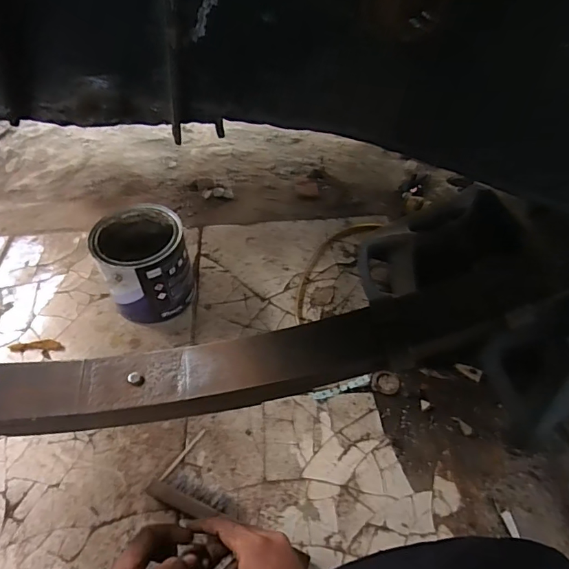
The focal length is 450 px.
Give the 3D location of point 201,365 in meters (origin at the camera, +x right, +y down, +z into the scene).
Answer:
(-0.086, 0.084, 0.464)

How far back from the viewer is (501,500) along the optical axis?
2.011 feet

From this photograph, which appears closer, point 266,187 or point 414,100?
point 414,100

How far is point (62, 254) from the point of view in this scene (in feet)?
2.901

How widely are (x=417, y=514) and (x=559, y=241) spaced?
400 mm

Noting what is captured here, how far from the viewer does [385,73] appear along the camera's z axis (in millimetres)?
544

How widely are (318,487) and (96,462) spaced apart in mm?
318

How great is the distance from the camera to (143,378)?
1.490 feet

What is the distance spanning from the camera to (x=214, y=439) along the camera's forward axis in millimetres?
665

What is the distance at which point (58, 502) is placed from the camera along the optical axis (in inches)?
23.89

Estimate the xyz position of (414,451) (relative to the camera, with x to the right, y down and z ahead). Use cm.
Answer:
(18.9, 24.4, 65.3)

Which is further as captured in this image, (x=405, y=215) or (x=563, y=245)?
(x=405, y=215)

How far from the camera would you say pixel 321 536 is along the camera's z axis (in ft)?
1.897

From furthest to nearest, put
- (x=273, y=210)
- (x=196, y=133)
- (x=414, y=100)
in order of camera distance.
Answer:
(x=196, y=133) > (x=273, y=210) > (x=414, y=100)

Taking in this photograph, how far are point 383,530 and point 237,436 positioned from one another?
0.235 meters

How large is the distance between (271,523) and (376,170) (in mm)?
749

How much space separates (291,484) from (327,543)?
8.7cm

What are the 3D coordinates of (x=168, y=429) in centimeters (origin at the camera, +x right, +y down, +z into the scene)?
(-17.5, 21.8, 67.2)

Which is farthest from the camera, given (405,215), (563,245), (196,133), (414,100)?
(196,133)

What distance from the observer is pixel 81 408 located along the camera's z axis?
43.3 cm

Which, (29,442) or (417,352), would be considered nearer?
(417,352)

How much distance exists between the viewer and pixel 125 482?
24.65 inches

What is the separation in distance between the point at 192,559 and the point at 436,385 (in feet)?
1.514
